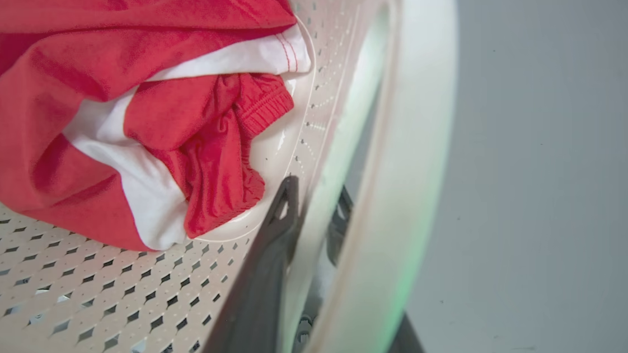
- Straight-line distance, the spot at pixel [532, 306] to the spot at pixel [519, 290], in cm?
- 3.1cm.
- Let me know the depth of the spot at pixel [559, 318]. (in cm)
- 36.2cm.
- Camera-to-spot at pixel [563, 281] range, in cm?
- 35.5cm.
